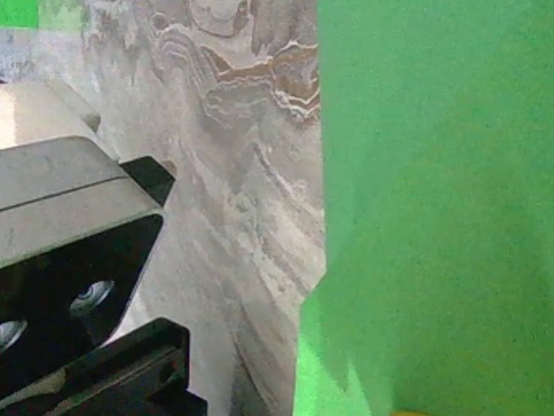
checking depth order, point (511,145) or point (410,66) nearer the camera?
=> Point (511,145).
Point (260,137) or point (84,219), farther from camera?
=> Point (260,137).
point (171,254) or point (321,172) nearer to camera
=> Point (321,172).
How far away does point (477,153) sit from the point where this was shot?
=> 0.071 meters.
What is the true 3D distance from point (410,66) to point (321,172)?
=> 0.039 meters.
